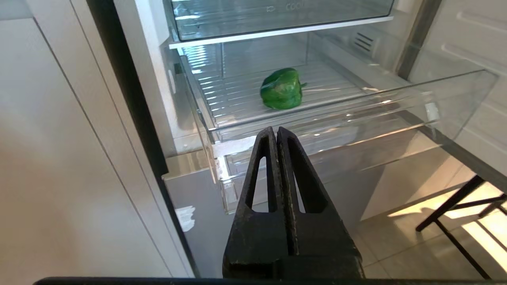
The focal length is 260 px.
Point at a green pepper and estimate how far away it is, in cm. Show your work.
Position in the image: (280, 88)
Endpoints: (261, 97), (300, 84)
Apparent size = sqrt((300 - 261)^2 + (97 - 84)^2) = 41 px
True size: about 8.3 cm
Distance = focal length * true size / apparent size = 260 * 8.3 / 41 = 52.6 cm
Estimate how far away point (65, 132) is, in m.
0.434
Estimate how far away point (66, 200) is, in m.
0.516
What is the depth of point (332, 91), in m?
0.583
